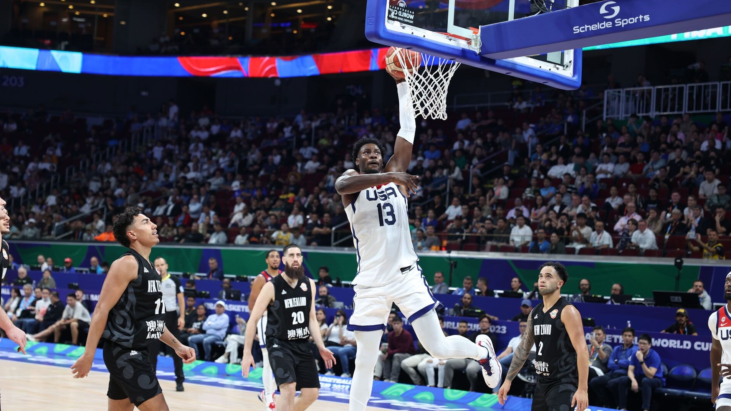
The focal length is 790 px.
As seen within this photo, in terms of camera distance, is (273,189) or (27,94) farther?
(27,94)

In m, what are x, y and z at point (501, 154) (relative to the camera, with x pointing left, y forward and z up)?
(-3.43, 19.78, 1.28)

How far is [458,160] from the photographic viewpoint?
19.6 metres

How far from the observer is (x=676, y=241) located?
13.2 metres

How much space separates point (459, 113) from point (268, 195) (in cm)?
649

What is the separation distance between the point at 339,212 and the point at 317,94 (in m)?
13.2

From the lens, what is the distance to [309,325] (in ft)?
24.8

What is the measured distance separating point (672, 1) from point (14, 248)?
20951mm

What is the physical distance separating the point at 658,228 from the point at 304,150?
12.6 meters

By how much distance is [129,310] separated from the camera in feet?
16.9

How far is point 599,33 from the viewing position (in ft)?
18.2

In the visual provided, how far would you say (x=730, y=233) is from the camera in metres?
13.1

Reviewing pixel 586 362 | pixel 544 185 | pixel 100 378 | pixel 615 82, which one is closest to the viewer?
pixel 586 362

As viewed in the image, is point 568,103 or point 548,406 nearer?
point 548,406

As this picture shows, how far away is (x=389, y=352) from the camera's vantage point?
39.6 ft

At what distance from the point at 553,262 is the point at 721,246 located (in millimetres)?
7257

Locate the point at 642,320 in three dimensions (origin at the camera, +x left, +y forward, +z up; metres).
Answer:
(-3.92, 11.16, -1.63)

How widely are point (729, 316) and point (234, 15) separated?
27.4m

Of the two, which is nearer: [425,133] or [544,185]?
[544,185]

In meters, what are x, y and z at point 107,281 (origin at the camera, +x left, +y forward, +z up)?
(1.66, 5.07, -0.49)

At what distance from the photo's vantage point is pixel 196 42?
30.6 metres

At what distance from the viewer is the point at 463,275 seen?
14.7 metres

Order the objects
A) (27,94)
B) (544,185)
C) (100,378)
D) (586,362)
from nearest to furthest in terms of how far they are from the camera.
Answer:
(586,362) → (100,378) → (544,185) → (27,94)
